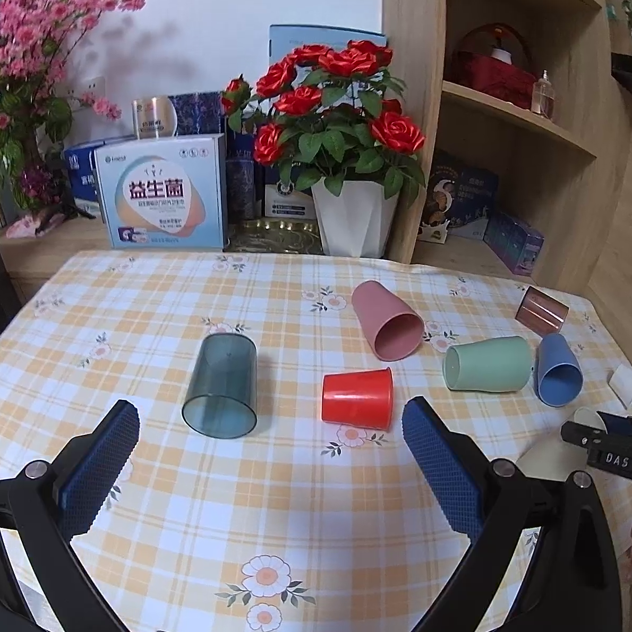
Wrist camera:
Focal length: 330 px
Distance to the camera of the red cup at column 357, row 398, compared with the rose pot at column 355, row 221: closer.
The box at column 163, row 192 reaches the checked yellow cloth at column 304, row 530 after moving, by the camera's directions, 0.24m right, 0.42m down and 0.38m back.
The depth of the rose pot at column 355, row 221 relative to the grey-blue translucent cup at column 219, row 408, from the camera's perspective: farther.
